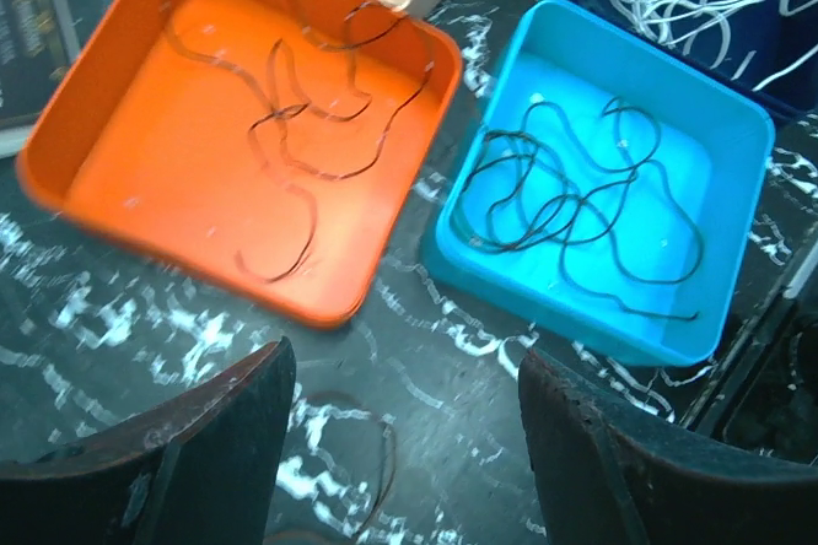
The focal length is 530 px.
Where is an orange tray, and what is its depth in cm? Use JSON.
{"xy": [143, 162], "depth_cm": 32.0}
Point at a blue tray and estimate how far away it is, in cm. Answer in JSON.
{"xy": [717, 130], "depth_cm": 38.0}
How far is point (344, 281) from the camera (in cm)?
33.2
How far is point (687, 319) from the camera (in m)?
0.348
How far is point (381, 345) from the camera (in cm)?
33.4
